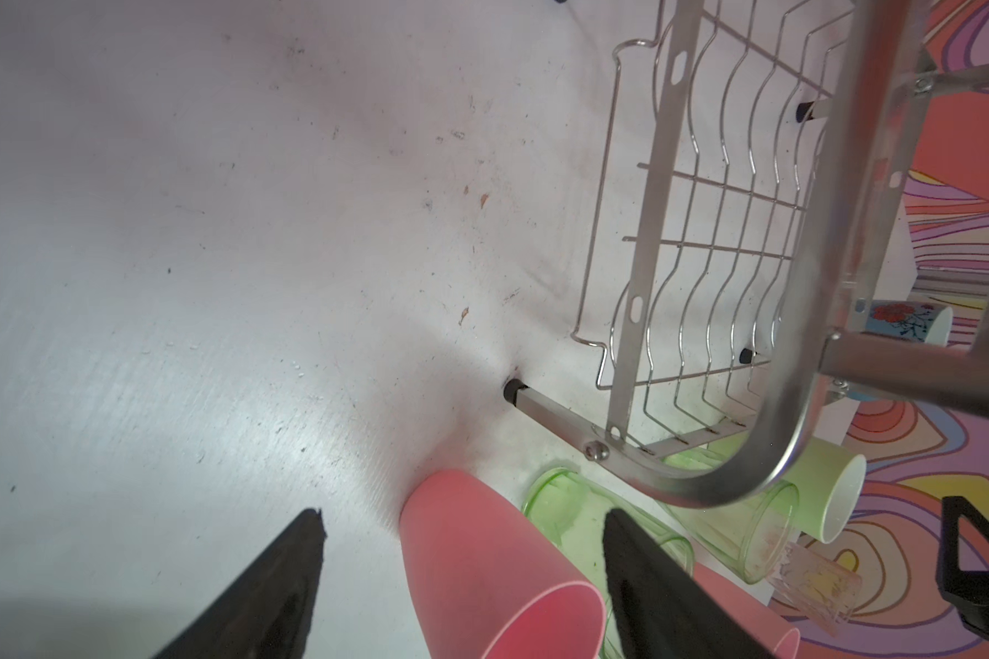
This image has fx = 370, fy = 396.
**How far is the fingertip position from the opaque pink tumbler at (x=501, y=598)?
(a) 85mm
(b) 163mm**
a

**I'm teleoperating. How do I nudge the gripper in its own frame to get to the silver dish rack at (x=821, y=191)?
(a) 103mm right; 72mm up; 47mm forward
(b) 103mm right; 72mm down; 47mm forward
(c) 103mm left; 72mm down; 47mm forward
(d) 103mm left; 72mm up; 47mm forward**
a

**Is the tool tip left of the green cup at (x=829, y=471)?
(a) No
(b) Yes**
b

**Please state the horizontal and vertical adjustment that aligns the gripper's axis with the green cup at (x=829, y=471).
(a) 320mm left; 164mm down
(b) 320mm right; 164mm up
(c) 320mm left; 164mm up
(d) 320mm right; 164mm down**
d

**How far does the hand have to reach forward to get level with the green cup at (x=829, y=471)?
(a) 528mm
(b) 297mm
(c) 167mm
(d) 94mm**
c

